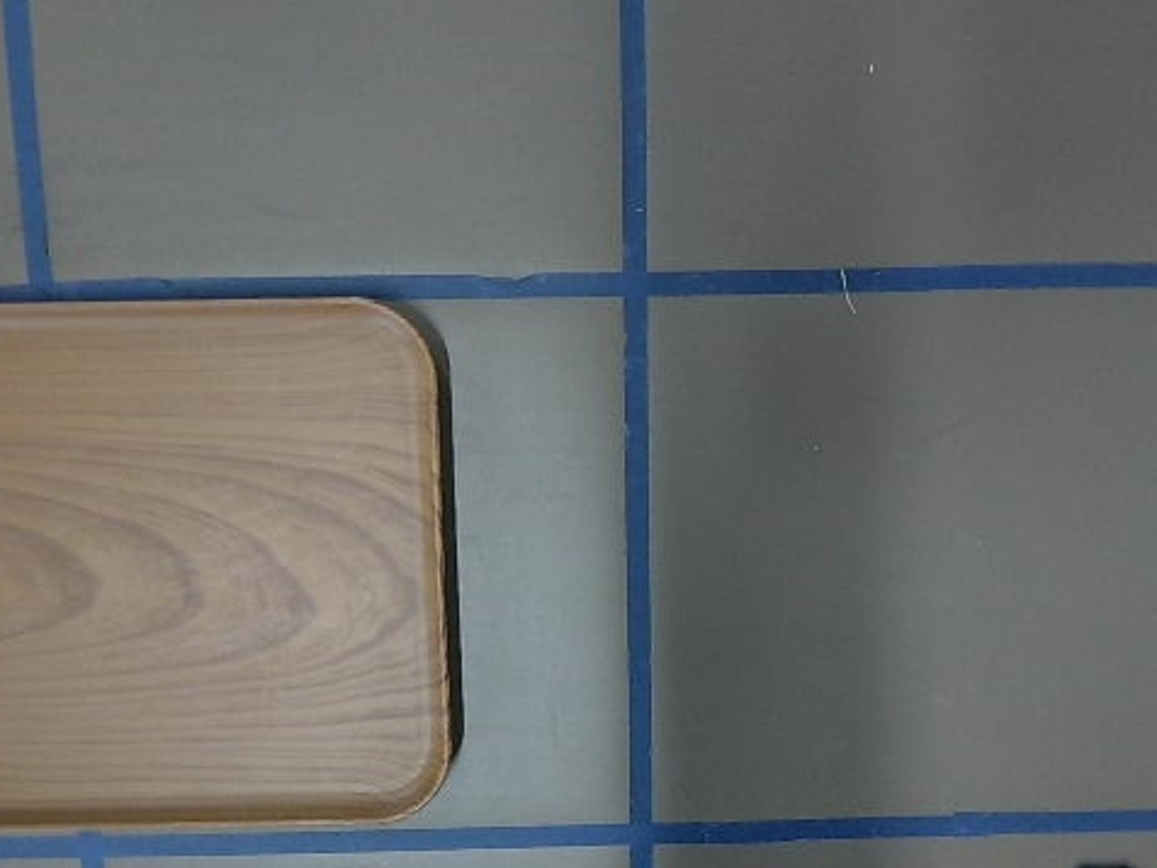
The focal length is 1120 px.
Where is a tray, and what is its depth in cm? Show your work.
Location: (149, 523)
Edge pixels: (145, 304), (151, 822)
Span in pixels = √((151 − 145)² + (822 − 304)²) = 518 px
Actual span ≈ 22.4 cm
Distance = focal length × actual span / span in pixels = 1120 × 22.4 / 518 = 48.4 cm
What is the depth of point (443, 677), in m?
0.48
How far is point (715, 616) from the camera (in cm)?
48.5
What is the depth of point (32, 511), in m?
0.47
